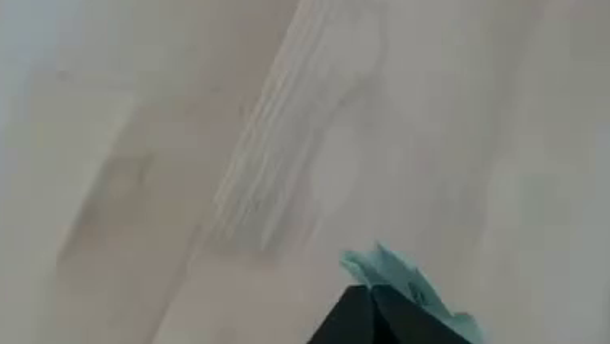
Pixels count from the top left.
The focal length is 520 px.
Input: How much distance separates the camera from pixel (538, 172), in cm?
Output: 18.4
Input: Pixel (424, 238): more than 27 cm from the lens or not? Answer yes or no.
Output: No
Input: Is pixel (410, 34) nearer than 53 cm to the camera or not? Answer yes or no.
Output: Yes
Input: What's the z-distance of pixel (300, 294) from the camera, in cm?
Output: 17.7
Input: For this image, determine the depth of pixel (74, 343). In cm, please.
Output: 17.9
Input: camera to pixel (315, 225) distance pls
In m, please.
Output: 0.186
